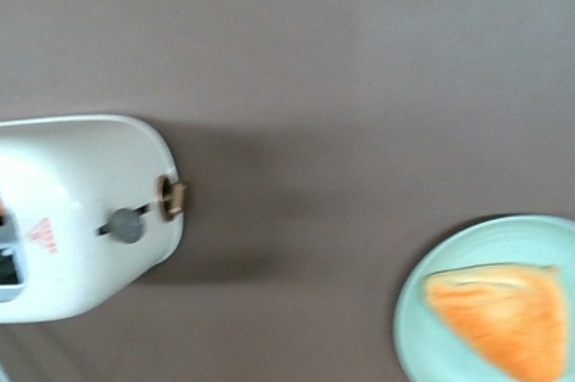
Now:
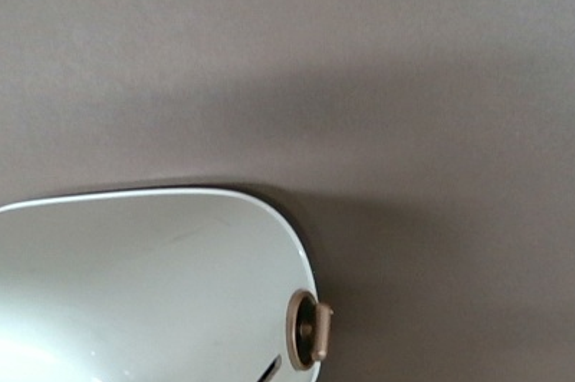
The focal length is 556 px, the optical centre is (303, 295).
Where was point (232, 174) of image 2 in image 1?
[126, 110]
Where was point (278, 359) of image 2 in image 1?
[150, 205]
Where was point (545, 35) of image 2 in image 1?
[298, 34]
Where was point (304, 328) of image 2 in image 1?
[167, 197]
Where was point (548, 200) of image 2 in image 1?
[307, 127]
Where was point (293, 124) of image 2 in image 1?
[164, 79]
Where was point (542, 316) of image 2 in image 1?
[310, 198]
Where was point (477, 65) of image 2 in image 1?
[265, 49]
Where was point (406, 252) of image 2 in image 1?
[232, 159]
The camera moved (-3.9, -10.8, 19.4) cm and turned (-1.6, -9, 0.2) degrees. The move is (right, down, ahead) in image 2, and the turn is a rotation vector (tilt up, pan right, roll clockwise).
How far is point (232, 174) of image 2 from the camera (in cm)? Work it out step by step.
In image 1: (126, 110)
Lens distortion: small
Without the rotation = (126, 110) rotated by (1.6, 9, -0.2) degrees = (216, 100)
Shift in y = 100 - 174 = -74 px
Pixels from centre = 100 - 295 = -195 px
Depth = (focal length * move down - pixels from centre * move ahead) / shift = (556 * (-10.8) - (-195) * 19.4) / (-74) = (-6004.8 - (-3783)) / (-74) = -2221.8 / (-74) = 30.0 cm
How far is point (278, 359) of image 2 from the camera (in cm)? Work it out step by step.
In image 1: (150, 205)
Lens distortion: small
Without the rotation = (150, 205) rotated by (1.6, 9, -0.2) degrees = (240, 192)
Shift in y = 192 - 359 = -167 px
Pixels from centre = 192 - 295 = -103 px
Depth = (focal length * move down - pixels from centre * move ahead) / shift = (556 * (-10.8) - (-103) * 19.4) / (-167) = (-6004.8 - (-1998.2)) / (-167) = -4006.6 / (-167) = 24.0 cm
